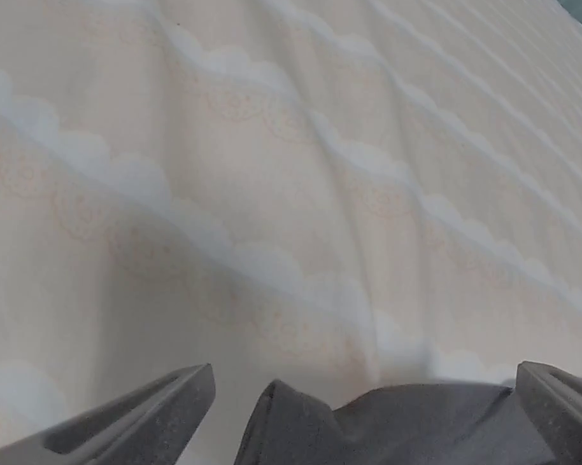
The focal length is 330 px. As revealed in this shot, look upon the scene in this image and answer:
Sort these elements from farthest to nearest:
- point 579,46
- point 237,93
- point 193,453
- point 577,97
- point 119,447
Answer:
point 579,46, point 577,97, point 237,93, point 193,453, point 119,447

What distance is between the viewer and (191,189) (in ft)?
0.407

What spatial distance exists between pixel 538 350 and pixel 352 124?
17.3cm

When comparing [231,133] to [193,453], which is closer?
[193,453]

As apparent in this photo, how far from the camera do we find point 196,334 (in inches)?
4.29

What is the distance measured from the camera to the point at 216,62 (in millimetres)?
146

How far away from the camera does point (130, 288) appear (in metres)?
0.106

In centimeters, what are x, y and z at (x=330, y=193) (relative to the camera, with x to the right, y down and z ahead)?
(1.7, -1.7, 14.0)

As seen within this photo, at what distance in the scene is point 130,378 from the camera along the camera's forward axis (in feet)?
0.321

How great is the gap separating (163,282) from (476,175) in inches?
7.34

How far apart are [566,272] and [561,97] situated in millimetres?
281

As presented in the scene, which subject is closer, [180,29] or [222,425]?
[222,425]

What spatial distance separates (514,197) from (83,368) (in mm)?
251

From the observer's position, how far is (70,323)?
0.098 m

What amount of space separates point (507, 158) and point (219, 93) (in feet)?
0.674

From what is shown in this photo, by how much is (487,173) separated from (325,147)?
123 millimetres

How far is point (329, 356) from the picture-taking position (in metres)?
0.120

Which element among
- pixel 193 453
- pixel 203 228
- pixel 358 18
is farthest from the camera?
pixel 358 18

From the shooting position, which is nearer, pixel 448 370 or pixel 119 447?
pixel 119 447

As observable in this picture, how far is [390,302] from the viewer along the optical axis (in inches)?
5.34

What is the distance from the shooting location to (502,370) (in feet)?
0.471

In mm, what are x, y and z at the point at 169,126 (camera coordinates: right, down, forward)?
(-50, -41, 128)

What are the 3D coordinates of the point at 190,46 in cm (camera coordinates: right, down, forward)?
(-5.2, -8.8, 14.6)
